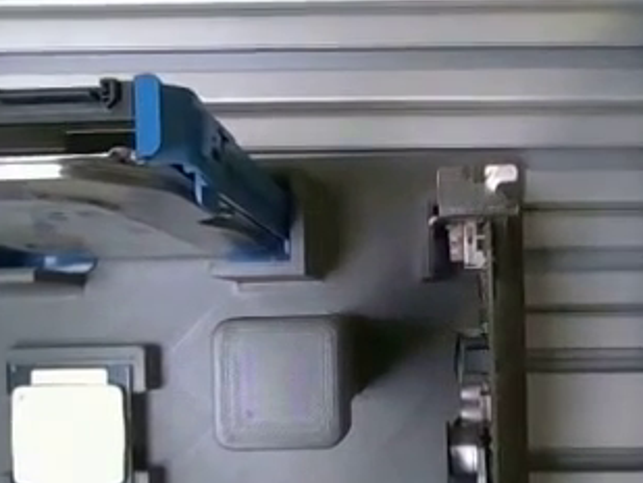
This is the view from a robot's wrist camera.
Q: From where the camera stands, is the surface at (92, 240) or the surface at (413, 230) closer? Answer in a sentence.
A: The closer one is the surface at (92, 240).
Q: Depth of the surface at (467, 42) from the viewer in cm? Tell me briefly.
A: Around 32.5 centimetres.
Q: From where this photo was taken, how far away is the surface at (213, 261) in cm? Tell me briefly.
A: 31.0 centimetres.
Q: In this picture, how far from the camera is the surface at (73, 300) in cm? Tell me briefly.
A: Close to 33.1 centimetres.
